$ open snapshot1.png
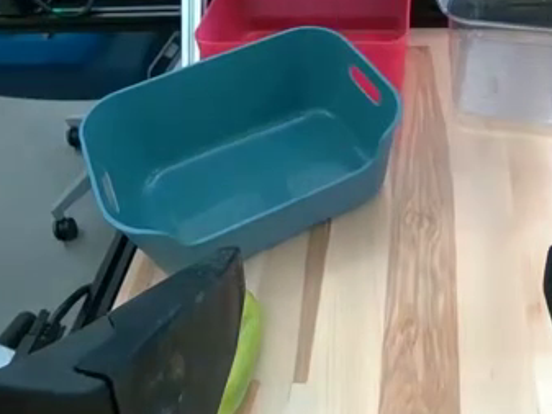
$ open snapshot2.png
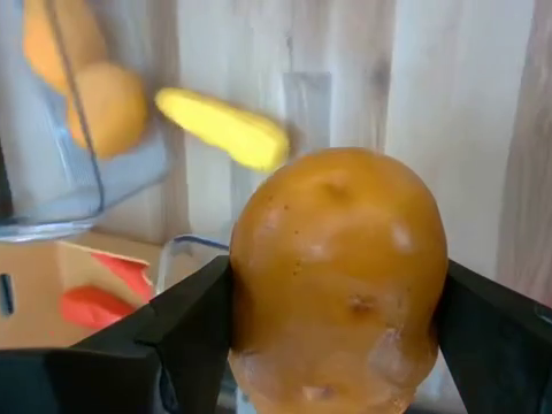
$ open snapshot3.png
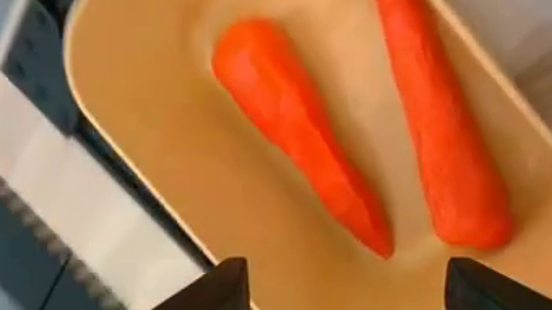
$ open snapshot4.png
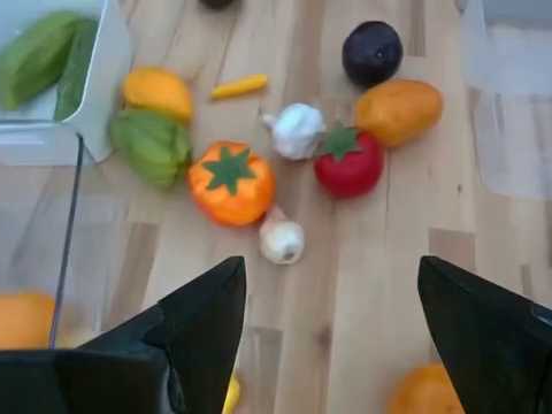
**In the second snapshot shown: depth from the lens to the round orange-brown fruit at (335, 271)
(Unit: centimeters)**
8

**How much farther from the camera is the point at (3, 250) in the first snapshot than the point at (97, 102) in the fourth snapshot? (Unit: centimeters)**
123

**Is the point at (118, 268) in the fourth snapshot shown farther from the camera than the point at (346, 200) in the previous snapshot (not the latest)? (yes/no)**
Yes

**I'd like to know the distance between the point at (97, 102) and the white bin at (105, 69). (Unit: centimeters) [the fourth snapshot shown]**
4

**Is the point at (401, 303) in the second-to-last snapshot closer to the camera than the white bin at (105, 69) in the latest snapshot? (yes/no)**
Yes

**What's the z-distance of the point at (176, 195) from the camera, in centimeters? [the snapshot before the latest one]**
25

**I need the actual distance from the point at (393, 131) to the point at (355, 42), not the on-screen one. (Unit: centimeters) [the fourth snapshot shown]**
11

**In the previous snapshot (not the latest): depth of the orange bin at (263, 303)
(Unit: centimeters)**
25

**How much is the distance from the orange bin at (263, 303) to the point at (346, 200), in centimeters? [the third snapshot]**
7

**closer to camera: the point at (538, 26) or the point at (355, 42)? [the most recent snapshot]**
point at (355, 42)

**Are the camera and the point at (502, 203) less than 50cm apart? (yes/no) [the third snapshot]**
Yes

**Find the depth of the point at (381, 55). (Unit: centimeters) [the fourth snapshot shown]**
40

